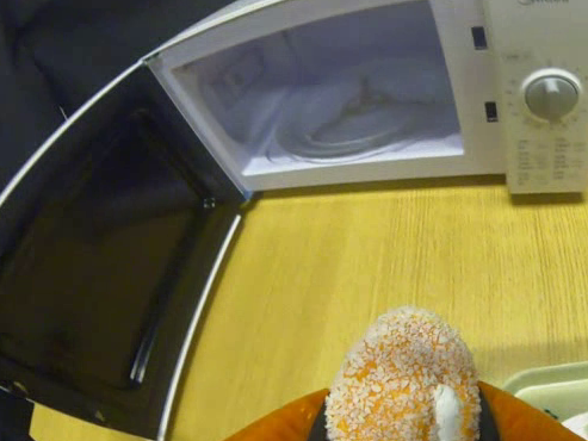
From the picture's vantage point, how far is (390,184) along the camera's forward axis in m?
0.405

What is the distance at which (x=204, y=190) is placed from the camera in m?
0.443

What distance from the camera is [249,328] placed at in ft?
1.158

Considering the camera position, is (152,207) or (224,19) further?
(152,207)

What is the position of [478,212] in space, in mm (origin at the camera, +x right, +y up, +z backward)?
(171, 9, -325)

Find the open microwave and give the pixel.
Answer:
(397, 79)

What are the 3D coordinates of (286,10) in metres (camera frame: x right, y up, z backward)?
(-0.018, 0.192, -0.268)

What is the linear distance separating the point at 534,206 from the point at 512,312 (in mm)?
126

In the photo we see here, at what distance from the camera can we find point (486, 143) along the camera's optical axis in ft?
1.010

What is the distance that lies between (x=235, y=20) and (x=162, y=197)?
213mm

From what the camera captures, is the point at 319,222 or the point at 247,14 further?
the point at 319,222

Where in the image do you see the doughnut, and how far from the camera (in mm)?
[401, 421], 98 mm

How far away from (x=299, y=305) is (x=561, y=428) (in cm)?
27.6

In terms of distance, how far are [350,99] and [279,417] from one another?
1.562ft

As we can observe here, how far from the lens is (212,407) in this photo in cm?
30.9

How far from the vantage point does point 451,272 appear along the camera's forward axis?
29.5cm

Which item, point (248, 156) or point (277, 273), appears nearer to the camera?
point (277, 273)

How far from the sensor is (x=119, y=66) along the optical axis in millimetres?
756

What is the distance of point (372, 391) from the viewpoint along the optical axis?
109mm
